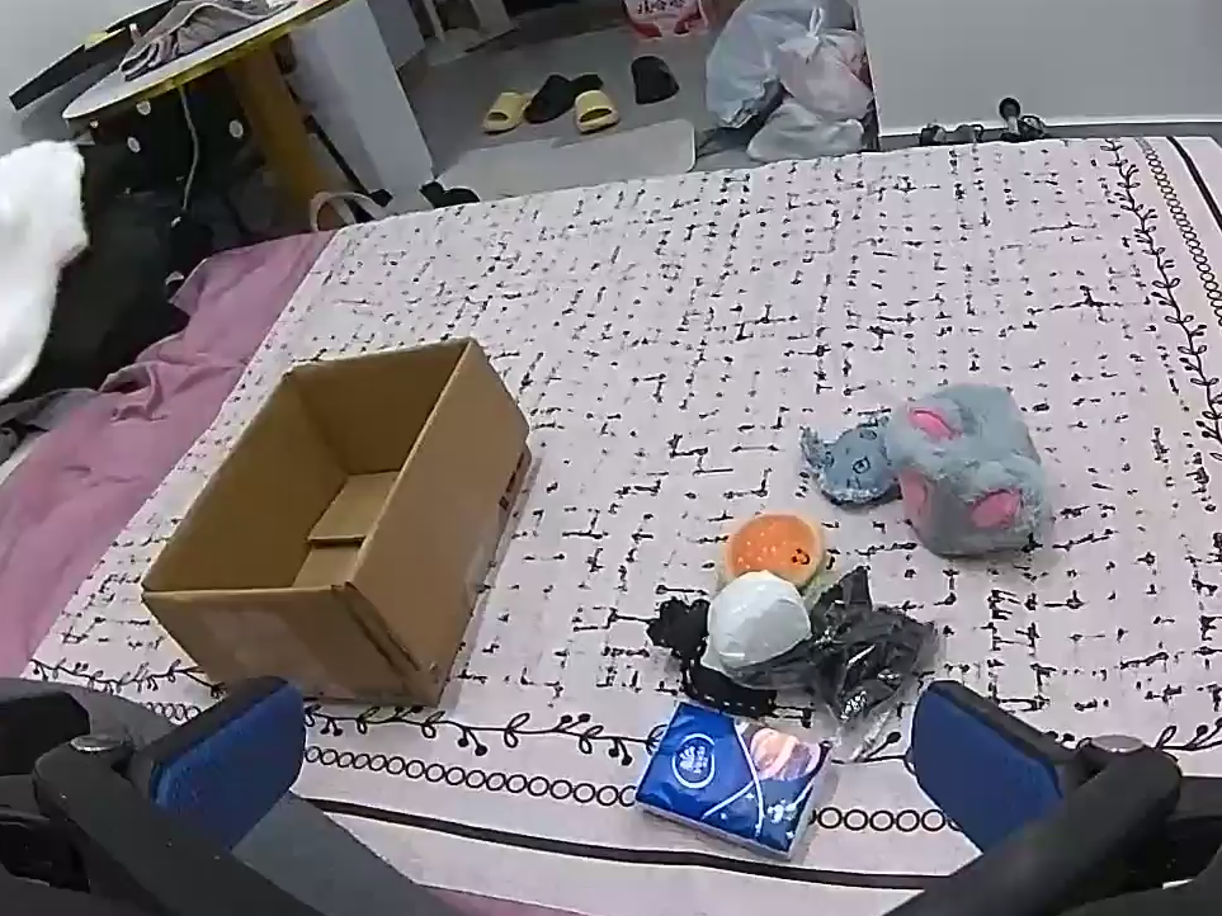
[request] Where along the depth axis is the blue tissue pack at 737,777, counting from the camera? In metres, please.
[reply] about 0.387 m
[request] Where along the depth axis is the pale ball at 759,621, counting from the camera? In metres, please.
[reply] about 0.405 m
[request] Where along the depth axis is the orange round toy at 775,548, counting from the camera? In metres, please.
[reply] about 0.468 m
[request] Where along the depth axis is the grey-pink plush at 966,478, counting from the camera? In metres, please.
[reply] about 0.434 m
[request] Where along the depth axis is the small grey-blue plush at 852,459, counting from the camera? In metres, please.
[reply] about 0.527 m
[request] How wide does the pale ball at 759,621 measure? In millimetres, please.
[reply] about 45 mm
